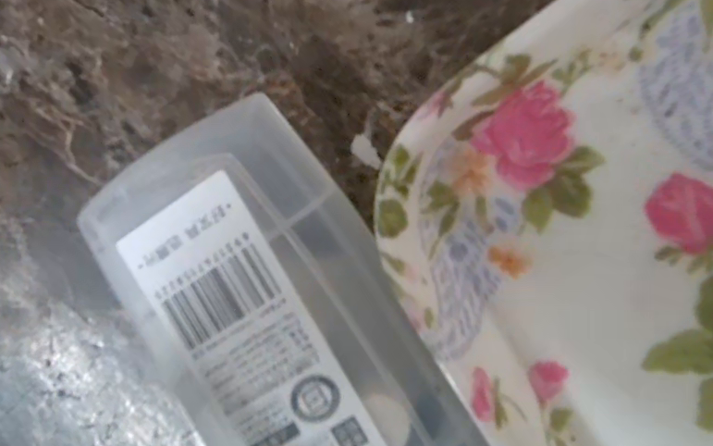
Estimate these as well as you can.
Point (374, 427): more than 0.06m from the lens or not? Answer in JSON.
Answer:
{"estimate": true}
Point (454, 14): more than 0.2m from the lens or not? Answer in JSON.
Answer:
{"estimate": false}
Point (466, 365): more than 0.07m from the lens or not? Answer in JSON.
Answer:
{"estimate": true}
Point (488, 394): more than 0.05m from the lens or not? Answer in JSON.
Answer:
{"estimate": true}
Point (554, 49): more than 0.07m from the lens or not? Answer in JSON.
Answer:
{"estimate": true}
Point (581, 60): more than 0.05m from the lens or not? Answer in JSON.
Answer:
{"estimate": true}
